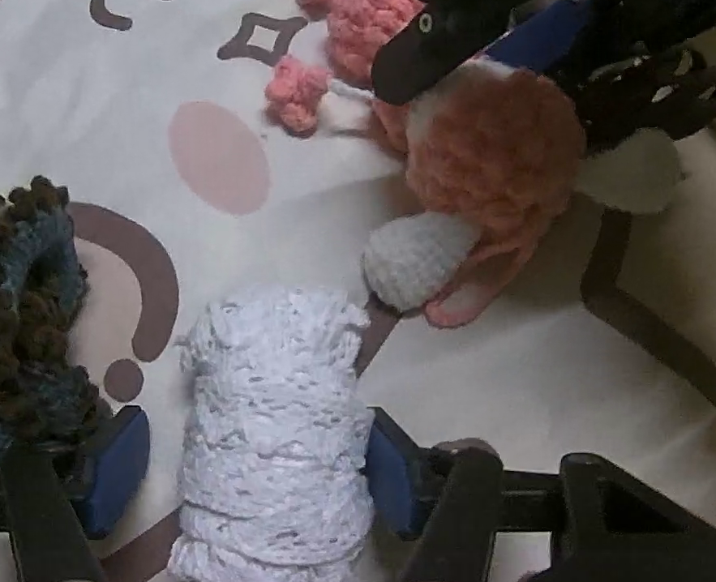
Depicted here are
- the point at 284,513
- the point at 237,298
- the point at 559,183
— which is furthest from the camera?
the point at 559,183

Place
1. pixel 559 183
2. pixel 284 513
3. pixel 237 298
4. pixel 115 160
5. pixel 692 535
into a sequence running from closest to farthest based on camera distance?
1. pixel 692 535
2. pixel 284 513
3. pixel 237 298
4. pixel 559 183
5. pixel 115 160

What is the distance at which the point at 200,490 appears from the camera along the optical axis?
0.382ft

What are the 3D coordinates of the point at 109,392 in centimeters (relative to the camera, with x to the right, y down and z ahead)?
(-7.0, 2.9, 16.0)

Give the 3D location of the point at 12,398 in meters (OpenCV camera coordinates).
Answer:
(-0.076, 0.025, 0.118)

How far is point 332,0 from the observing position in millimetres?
204

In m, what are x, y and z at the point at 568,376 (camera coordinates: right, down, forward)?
(0.064, 0.026, 0.175)

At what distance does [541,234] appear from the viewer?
0.573ft

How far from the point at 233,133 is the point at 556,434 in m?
0.14

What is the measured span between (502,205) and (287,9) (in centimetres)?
11.9

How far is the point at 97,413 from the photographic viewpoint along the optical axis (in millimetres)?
151

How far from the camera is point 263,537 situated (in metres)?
0.11

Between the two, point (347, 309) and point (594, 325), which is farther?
point (594, 325)

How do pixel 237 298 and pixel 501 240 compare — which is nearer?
pixel 237 298

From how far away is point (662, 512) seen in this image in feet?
0.26

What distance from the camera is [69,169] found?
18.3 centimetres

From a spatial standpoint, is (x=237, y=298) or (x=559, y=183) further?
(x=559, y=183)

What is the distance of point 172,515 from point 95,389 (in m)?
0.04

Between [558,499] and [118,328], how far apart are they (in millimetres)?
129

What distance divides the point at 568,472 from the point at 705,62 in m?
0.18

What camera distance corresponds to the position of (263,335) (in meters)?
0.13

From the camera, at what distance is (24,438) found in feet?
0.40

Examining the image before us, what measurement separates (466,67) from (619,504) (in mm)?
122
